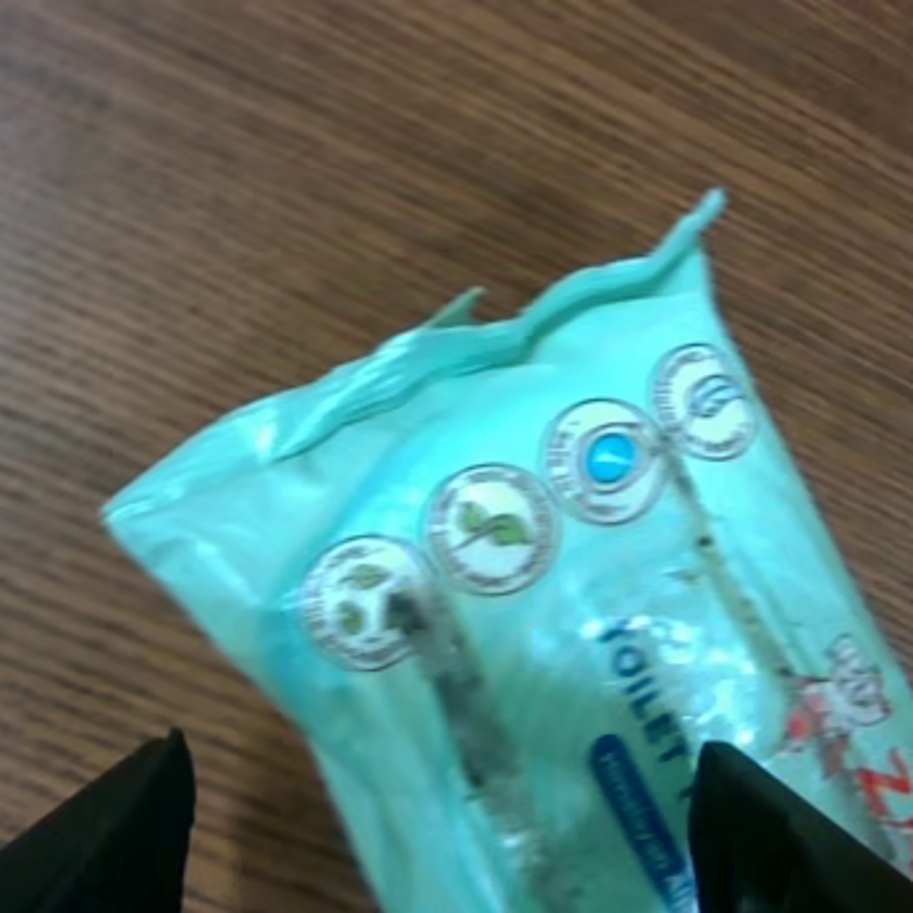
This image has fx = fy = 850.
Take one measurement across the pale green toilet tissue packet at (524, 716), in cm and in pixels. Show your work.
True size ~ 6.8 cm
Opposite edges: (335, 799), (846, 577)
Apparent size = sqrt((846 - 335)**2 + (799 - 577)**2) = 557 px
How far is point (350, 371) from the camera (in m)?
0.102
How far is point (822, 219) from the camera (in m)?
0.139
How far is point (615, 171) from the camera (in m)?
0.133
